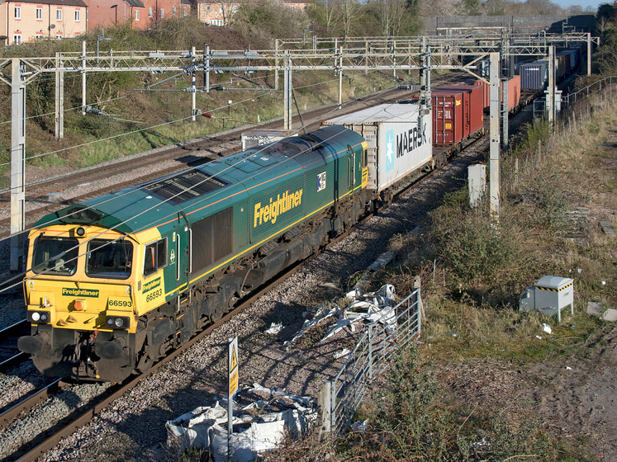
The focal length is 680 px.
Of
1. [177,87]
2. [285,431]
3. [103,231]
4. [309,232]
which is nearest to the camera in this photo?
[285,431]

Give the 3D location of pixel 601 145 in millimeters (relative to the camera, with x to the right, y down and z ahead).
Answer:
(14305, -4172, 33396)

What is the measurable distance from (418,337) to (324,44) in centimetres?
6374

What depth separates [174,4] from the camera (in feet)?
241

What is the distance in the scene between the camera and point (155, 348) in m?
11.2

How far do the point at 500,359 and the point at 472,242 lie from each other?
3.79 metres

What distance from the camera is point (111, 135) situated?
1461 inches

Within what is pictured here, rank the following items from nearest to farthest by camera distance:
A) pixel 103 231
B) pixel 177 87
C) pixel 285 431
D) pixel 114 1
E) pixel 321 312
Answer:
1. pixel 285 431
2. pixel 103 231
3. pixel 321 312
4. pixel 177 87
5. pixel 114 1

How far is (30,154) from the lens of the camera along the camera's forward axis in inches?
1241

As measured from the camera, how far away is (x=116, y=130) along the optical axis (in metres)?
37.8

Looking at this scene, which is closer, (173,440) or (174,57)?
(173,440)

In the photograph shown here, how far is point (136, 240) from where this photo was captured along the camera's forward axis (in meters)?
10.4

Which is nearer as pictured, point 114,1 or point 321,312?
point 321,312

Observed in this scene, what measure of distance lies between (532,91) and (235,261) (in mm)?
50304

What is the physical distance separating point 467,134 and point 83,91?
19.8m

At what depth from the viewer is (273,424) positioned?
8.49 meters

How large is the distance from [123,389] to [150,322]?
1154 millimetres

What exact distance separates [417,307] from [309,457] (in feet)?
17.7

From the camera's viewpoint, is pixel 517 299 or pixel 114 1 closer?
pixel 517 299

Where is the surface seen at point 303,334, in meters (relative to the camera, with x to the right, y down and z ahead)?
(-0.09, 1.95, 12.75)

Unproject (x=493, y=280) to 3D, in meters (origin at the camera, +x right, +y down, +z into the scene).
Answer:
(3.99, 1.06, 14.72)

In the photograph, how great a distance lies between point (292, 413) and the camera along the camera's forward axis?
8967 millimetres

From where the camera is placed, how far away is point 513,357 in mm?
11519
